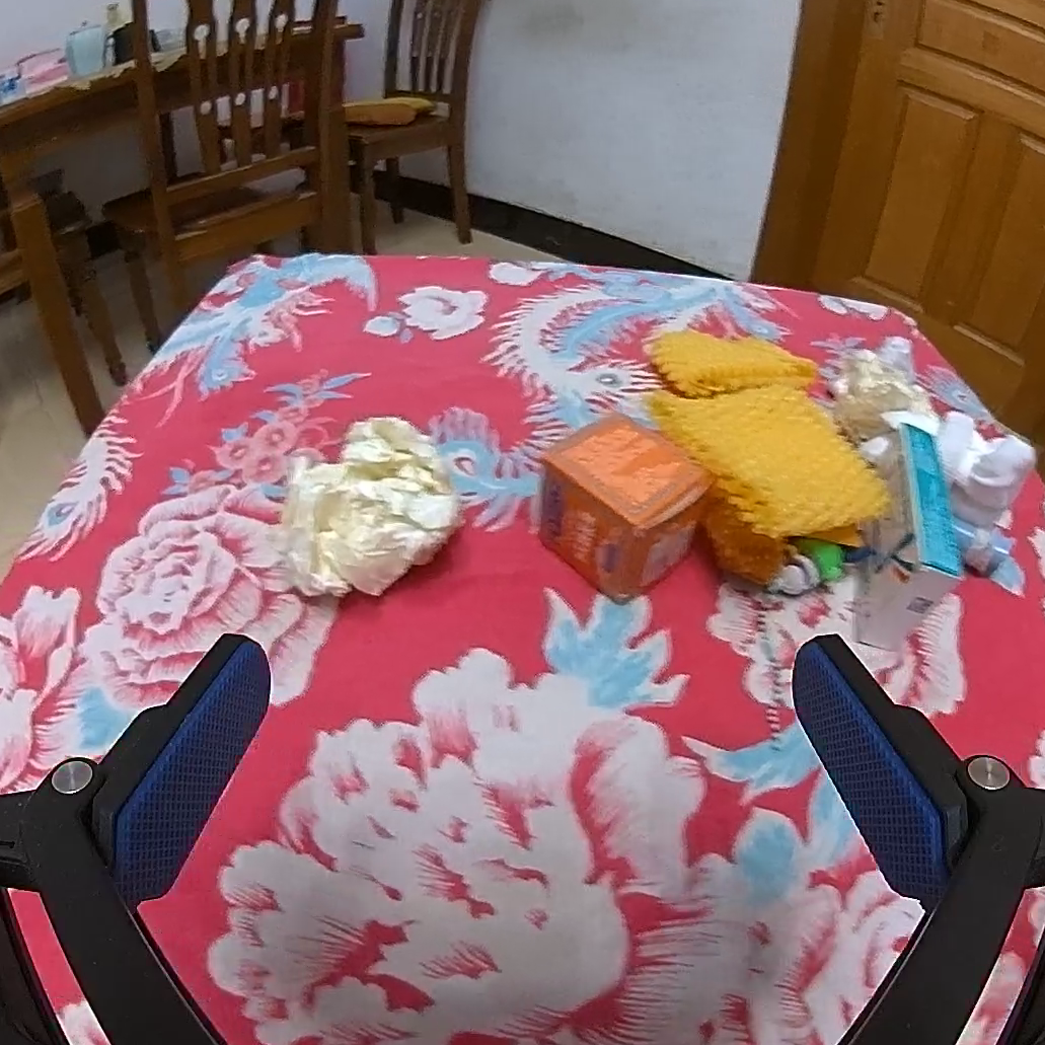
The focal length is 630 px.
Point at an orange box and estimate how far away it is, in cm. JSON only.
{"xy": [621, 495], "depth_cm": 21.2}
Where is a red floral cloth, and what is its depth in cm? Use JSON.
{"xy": [526, 824], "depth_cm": 16.5}
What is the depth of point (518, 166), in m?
1.802
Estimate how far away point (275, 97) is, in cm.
90.5
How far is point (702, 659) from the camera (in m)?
0.214
